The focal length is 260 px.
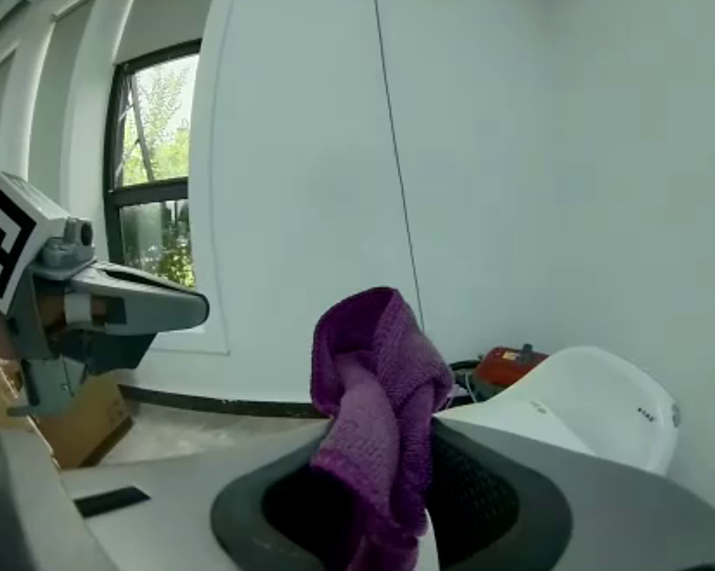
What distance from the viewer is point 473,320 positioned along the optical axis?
1041 mm

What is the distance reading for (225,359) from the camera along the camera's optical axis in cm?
109.0

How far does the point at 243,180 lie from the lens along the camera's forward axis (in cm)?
92.5

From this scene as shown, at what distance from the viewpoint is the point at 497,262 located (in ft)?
3.216

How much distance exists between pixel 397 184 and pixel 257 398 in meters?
1.107

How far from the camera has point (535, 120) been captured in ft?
2.745

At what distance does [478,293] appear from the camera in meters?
1.012

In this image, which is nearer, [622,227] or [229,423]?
[622,227]

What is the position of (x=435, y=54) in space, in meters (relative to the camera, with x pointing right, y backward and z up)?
(0.278, -0.797, 0.915)

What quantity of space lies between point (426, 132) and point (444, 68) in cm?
29.2

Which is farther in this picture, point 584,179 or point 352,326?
point 584,179

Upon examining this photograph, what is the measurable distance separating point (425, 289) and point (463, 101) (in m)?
0.773

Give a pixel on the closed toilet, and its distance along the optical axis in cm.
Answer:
(591, 405), 41.4 cm

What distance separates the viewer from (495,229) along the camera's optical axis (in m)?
0.949

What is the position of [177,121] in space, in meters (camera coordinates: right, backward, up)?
(-0.978, -1.140, 0.855)

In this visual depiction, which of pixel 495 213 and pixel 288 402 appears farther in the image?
pixel 288 402

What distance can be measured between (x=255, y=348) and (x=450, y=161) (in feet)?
3.591

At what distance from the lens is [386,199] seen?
0.936 meters

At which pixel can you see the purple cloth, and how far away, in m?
[374, 398], 0.095 m
